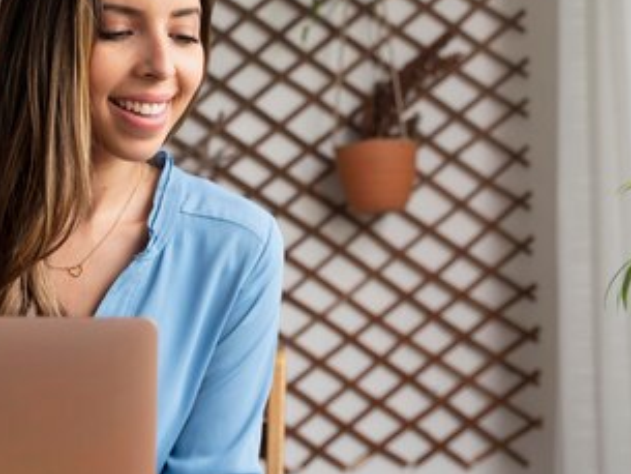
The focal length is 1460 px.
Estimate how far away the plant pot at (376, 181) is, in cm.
292.8
